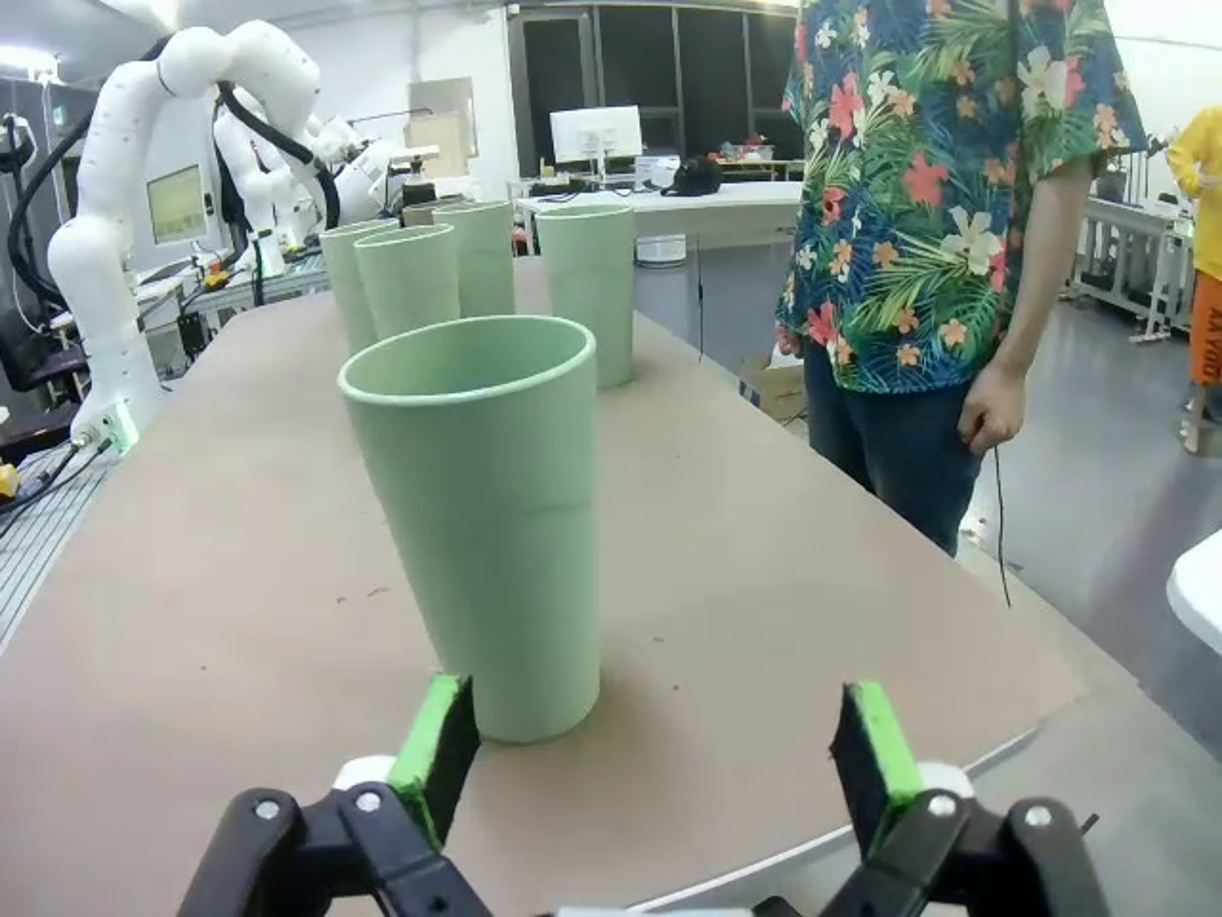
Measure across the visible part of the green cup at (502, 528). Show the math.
Real span ≈ 7.3 cm
Endpoints: (390, 530), (594, 528)
Span in the image = √((594 - 390)² + (530 - 528)²) = 204 px
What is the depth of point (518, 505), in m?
0.216
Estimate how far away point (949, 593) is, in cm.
33.5
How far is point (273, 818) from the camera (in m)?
0.081
